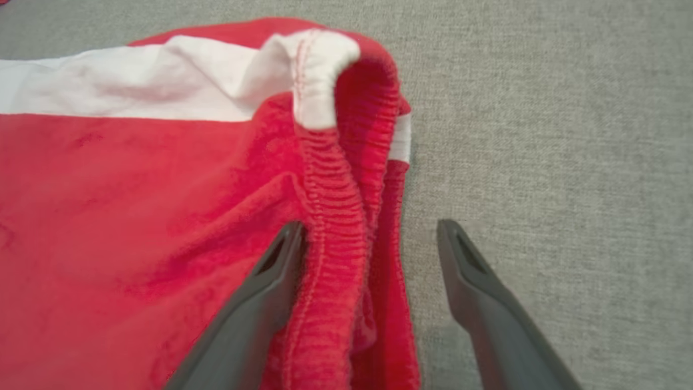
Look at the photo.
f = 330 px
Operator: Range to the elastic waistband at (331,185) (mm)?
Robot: About 93mm.
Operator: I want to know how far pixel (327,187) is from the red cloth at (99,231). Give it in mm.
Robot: About 109mm.
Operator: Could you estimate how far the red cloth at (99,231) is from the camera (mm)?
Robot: About 138mm.
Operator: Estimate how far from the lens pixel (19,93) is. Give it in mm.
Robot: About 175mm.
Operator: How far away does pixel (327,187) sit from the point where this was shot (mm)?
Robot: About 94mm.
